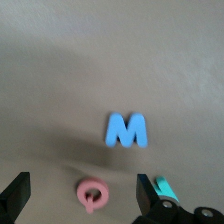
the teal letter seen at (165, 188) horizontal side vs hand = Right
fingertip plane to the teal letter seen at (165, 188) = 0.012m
